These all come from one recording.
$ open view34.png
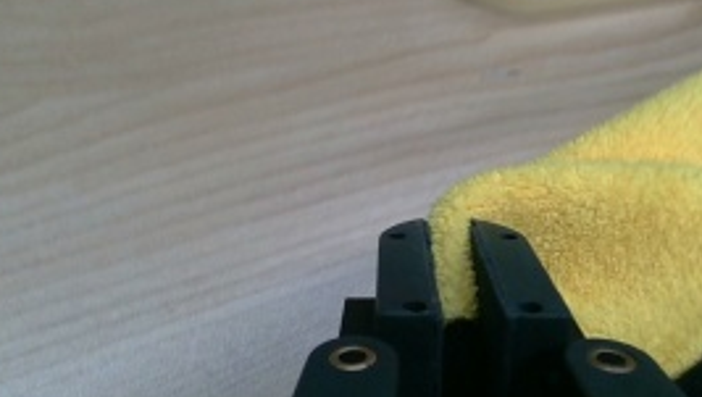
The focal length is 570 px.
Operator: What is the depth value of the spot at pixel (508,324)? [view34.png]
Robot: ~7.5 centimetres
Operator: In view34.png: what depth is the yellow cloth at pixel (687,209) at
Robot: ~13.0 centimetres
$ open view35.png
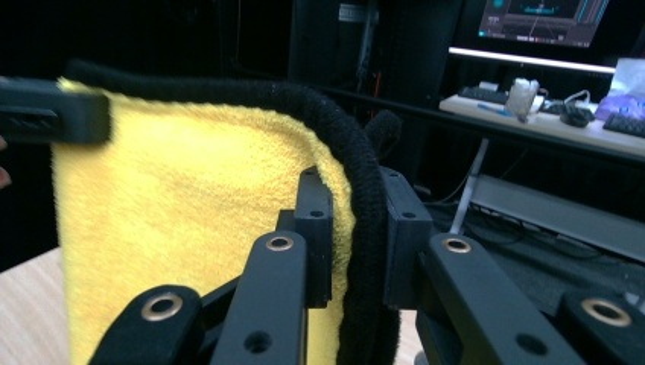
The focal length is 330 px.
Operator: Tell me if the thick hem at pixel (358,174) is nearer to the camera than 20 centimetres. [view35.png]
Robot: Yes
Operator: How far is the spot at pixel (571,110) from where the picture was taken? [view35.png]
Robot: ~110.8 centimetres
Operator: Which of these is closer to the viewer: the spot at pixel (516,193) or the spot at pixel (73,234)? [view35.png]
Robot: The spot at pixel (73,234)
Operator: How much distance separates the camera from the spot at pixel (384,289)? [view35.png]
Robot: ~8.1 centimetres
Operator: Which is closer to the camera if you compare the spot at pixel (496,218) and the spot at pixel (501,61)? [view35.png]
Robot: The spot at pixel (501,61)
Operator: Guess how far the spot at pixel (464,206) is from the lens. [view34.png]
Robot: ~12.3 centimetres
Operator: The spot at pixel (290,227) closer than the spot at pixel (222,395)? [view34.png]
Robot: No
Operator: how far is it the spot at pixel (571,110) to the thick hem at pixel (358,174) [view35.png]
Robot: ~133.9 centimetres
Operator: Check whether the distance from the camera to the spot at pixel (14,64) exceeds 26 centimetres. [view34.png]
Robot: No
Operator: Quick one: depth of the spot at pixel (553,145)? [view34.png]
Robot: ~18.9 centimetres
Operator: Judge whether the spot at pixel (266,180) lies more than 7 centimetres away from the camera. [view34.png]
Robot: Yes
